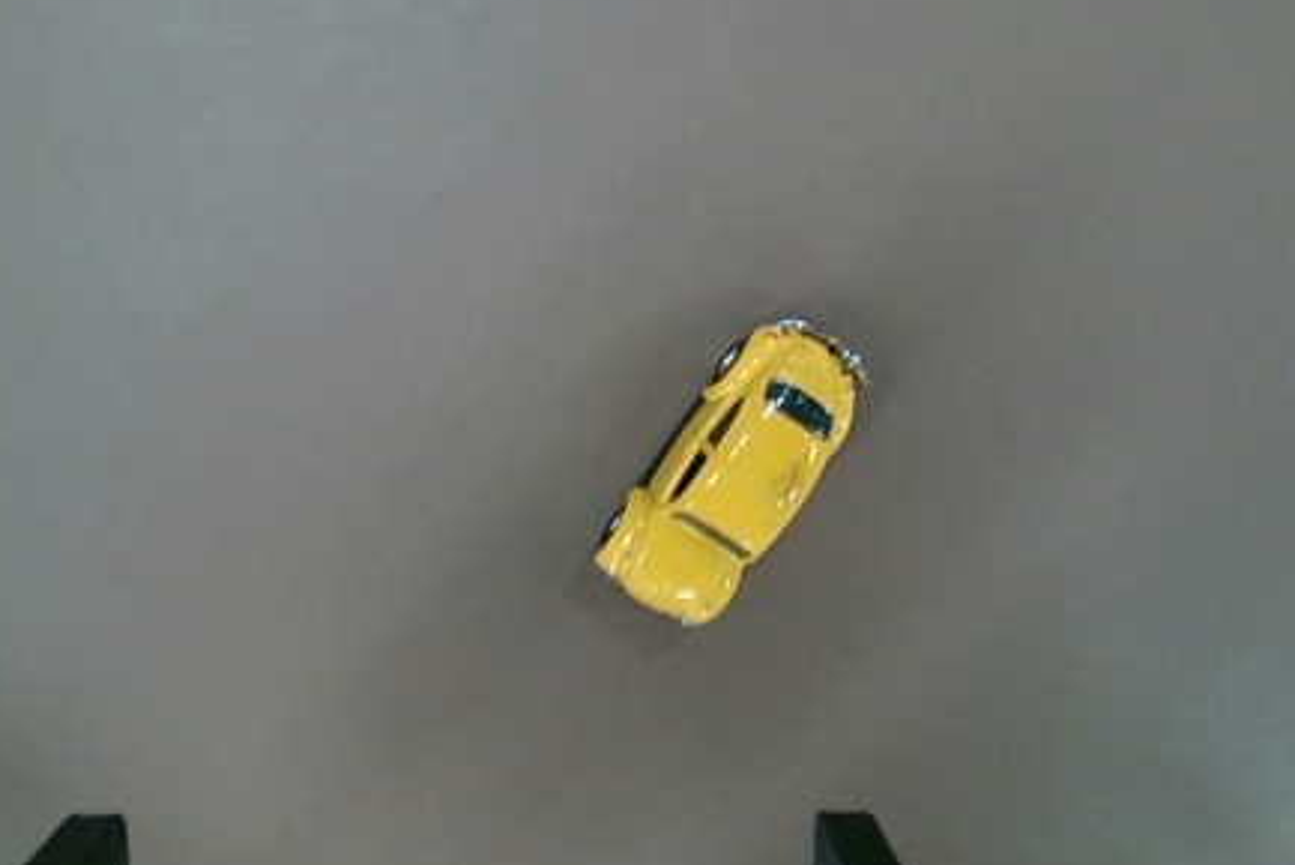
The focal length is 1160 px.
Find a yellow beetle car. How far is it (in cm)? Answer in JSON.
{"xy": [740, 465], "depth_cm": 36.6}
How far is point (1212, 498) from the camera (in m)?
0.413
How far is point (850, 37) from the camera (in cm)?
37.0
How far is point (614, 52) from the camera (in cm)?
36.8
